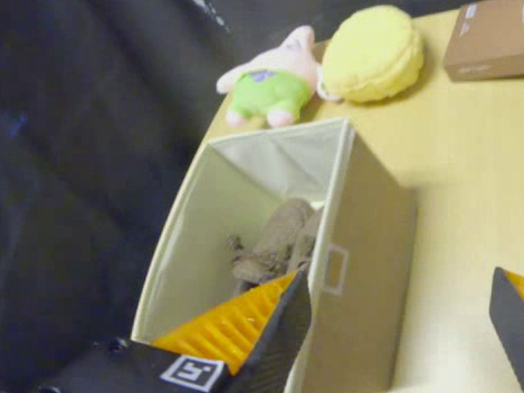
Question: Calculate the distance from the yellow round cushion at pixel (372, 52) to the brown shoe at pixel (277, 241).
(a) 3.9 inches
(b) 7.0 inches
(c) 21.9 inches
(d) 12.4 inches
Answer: d

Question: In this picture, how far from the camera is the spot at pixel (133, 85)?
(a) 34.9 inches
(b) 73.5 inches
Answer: a

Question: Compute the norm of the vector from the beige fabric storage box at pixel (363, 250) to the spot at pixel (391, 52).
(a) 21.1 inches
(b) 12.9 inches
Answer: b

